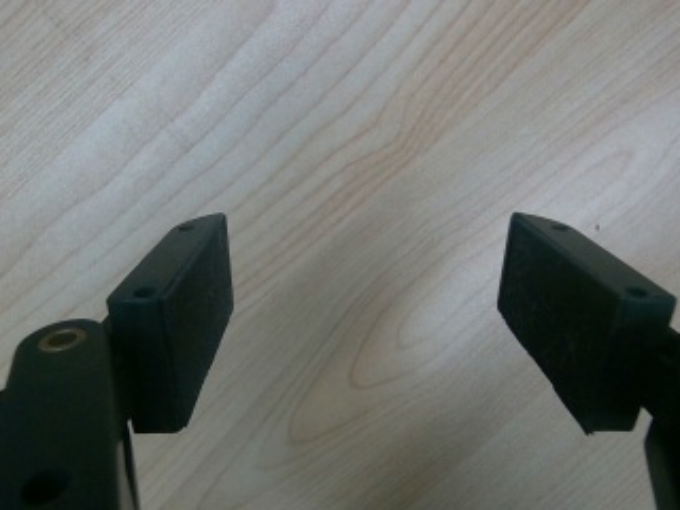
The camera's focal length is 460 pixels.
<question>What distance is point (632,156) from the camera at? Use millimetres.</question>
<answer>162</answer>
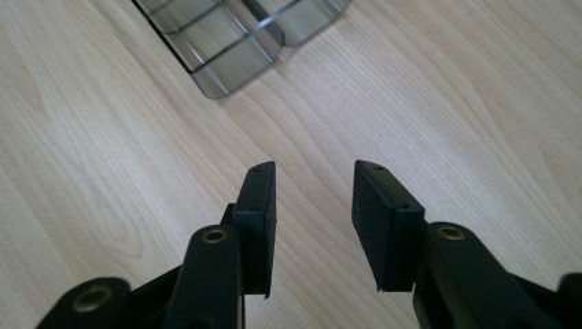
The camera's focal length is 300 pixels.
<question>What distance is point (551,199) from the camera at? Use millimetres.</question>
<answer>189</answer>
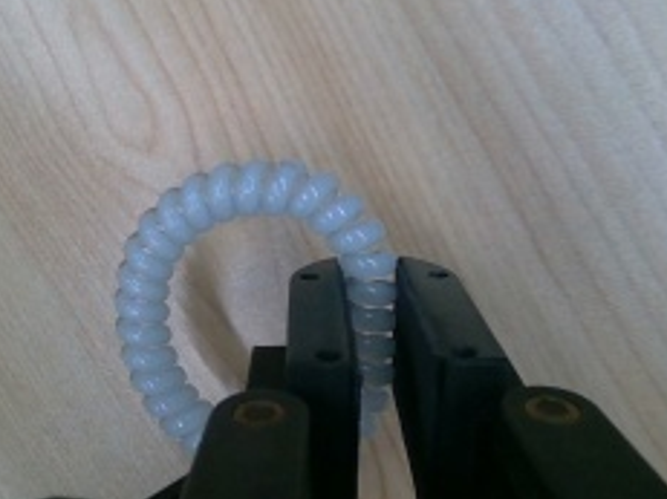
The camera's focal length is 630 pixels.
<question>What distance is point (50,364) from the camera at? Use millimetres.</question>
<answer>131</answer>
